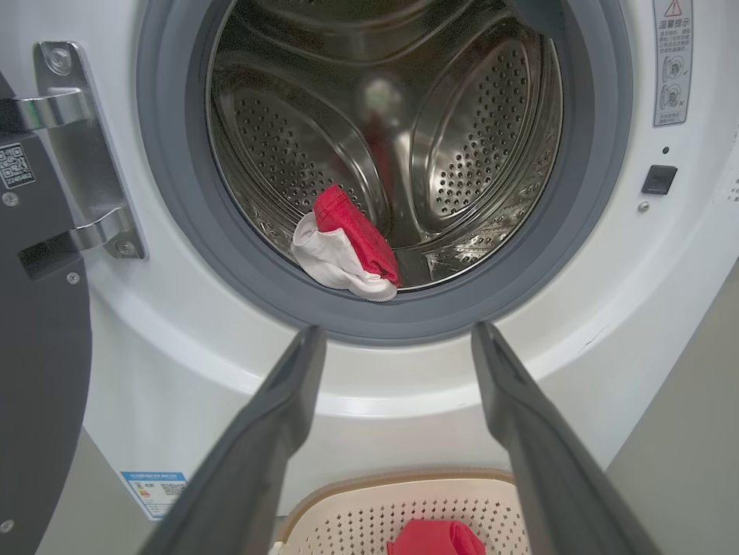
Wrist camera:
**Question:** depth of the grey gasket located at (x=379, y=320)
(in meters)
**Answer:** I'd estimate 0.349 meters.

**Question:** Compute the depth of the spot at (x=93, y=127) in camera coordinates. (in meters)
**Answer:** About 0.244 meters.

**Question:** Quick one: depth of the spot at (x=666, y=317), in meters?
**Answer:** The depth is 0.301 meters.

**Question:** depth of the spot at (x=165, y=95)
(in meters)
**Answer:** Roughly 0.239 meters.

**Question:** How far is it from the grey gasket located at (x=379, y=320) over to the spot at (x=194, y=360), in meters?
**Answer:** It's about 0.160 meters.

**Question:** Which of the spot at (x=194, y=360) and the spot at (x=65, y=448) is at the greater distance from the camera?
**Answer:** The spot at (x=194, y=360) is more distant.

